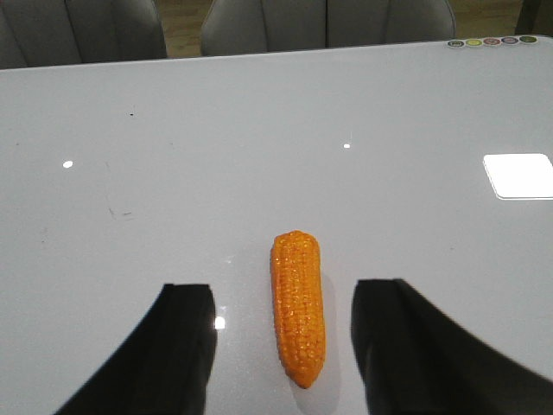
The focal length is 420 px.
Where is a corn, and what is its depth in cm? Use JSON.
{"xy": [295, 252], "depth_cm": 37.4}
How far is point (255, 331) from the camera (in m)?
0.371
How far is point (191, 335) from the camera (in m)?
0.089
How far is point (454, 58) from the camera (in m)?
0.700
